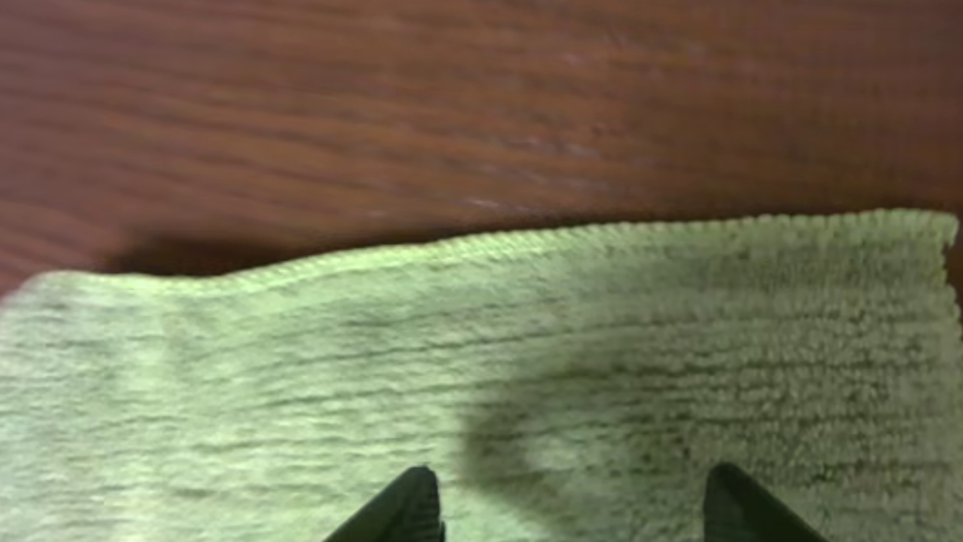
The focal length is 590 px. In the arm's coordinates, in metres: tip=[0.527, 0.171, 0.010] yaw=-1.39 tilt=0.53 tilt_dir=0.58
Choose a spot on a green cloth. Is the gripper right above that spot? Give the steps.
Green cloth: pixel (564, 362)
Going straight down, the gripper lands at: (584, 483)
Gap right in the image ≈ -0.004 m
Gap up in the image ≈ 0.022 m
Image right, in the arm's axes = (cos(yaw), sin(yaw)) = (cos(-1.39), sin(-1.39)) = (0.180, -0.984)
Image up, in the arm's axes = (-sin(yaw), cos(yaw)) = (0.984, 0.180)
Move = gap right × image right + gap up × image up = -0.004 × (0.180, -0.984) + 0.022 × (0.984, 0.180) = (0.021, 0.008) m
New position = tip + move = (0.527, 0.171) + (0.021, 0.008) = (0.548, 0.179) m
Distance to move = √(0.021² + 0.008²) = 0.022 m
Lined up (within 0.02 m)? 0.022 ≥ 0.02, so no
